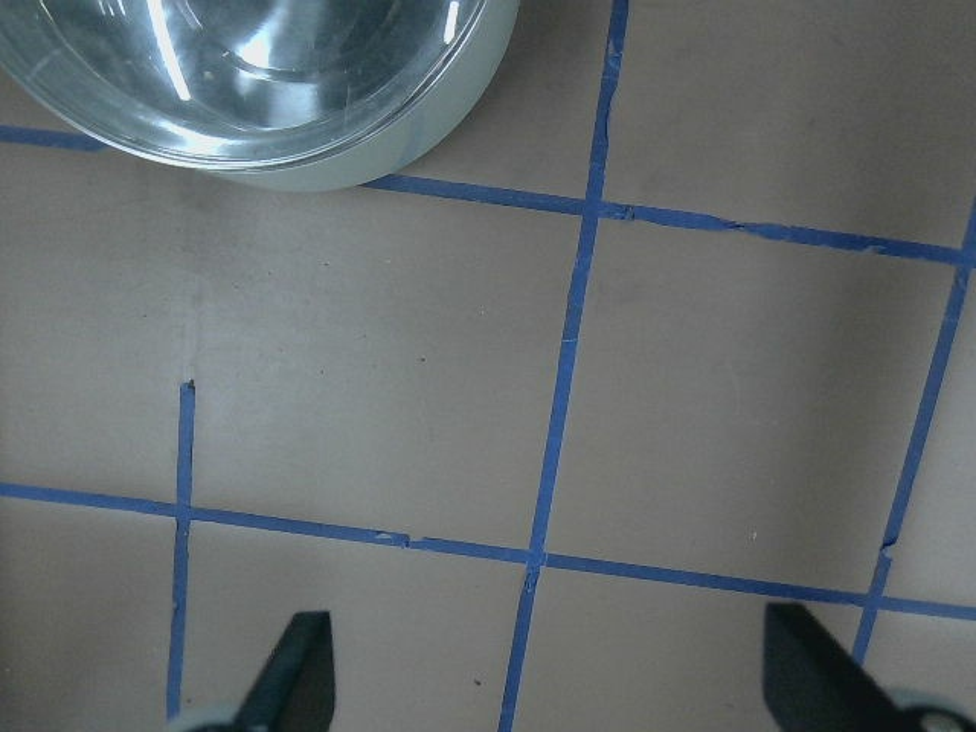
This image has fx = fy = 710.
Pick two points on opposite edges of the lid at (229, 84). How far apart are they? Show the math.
Real span ~ 17.4 cm
Edges: (23, 84), (429, 84)
Span in pixels = 429 - 23 = 406 px
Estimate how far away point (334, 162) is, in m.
0.354
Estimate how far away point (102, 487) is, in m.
0.486
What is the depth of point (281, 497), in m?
0.484
